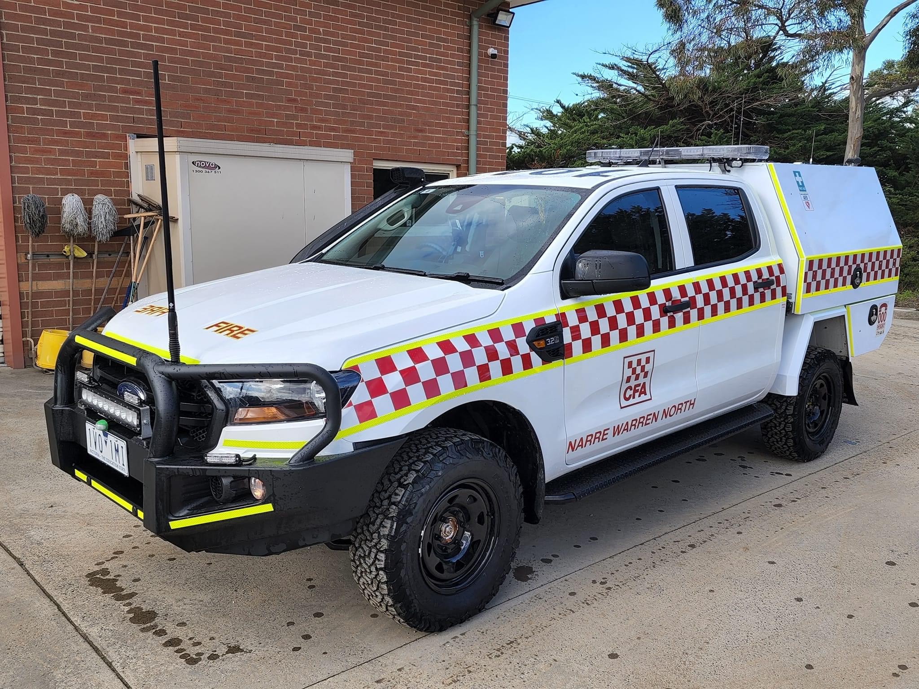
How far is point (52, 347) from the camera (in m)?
6.80
